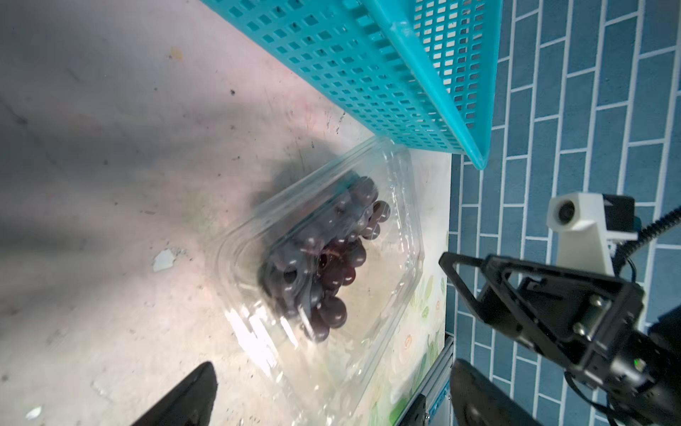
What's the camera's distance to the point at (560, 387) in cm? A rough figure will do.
around 48cm
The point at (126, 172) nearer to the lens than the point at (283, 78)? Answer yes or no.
yes
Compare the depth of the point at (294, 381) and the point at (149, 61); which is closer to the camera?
the point at (149, 61)
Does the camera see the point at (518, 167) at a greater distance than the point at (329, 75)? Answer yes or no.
yes
